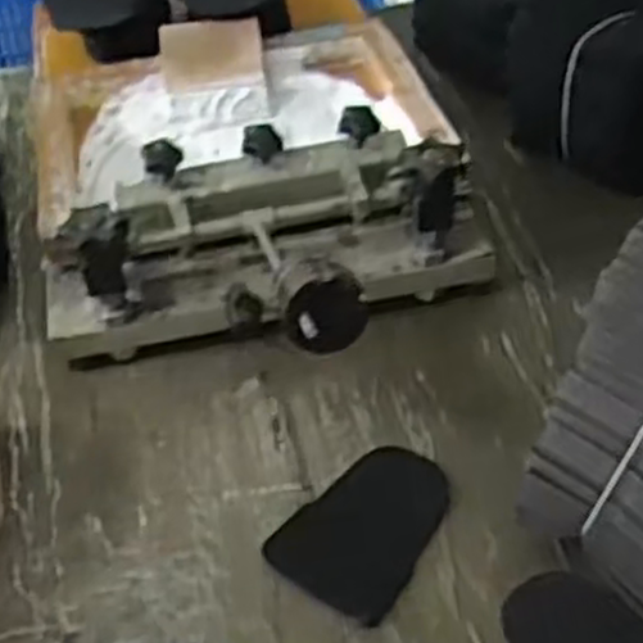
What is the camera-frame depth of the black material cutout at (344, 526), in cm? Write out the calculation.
Edge pixels: (410, 449), (315, 598)
Physical size across the view ≈ 11.9 cm
Size in pixels = √((410 − 315)² + (598 − 449)²) = 177 px
Focal length ≈ 1000 px
Distance = focal length × physical size / size in pixels = 1000 × 11.9 / 177 = 67.2 cm
